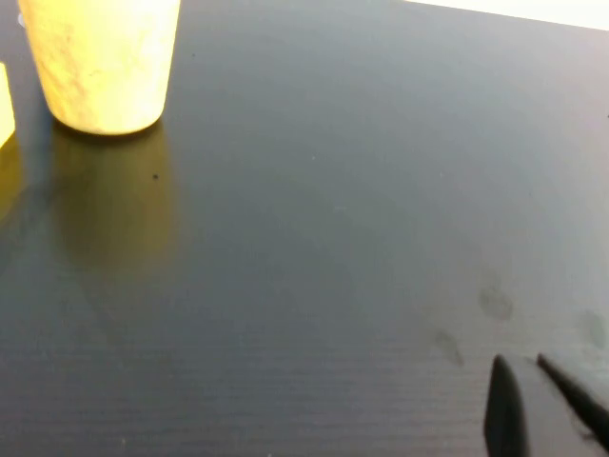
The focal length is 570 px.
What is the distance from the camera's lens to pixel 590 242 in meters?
0.298

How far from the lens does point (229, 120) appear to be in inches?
12.98

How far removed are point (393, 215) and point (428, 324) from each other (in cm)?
6.8

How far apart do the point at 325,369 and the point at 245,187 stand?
0.110 metres

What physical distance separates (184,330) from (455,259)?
131mm

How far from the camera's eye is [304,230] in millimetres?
269

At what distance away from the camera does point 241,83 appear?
1.199 feet

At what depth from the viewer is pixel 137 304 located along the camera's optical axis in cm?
22.0

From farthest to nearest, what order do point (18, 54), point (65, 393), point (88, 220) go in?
point (18, 54) > point (88, 220) > point (65, 393)

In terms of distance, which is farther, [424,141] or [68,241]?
[424,141]

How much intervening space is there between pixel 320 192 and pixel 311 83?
119 mm

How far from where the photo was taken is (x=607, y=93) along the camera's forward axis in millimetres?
442

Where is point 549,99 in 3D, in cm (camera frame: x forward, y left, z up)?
(41.7, -18.2, 9.8)

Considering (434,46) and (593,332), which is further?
(434,46)

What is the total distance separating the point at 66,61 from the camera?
271 mm

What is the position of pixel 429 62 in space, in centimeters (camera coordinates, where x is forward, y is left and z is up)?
(43.6, -10.0, 13.1)

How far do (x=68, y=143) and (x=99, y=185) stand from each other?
0.037 m

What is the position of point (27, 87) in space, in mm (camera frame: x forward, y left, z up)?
(319, 148, 81)

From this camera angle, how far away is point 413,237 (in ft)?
0.910

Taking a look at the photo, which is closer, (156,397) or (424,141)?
(156,397)

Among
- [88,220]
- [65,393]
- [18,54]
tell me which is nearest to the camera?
[65,393]

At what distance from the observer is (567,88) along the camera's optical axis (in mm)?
438

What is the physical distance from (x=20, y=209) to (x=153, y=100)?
0.310 ft
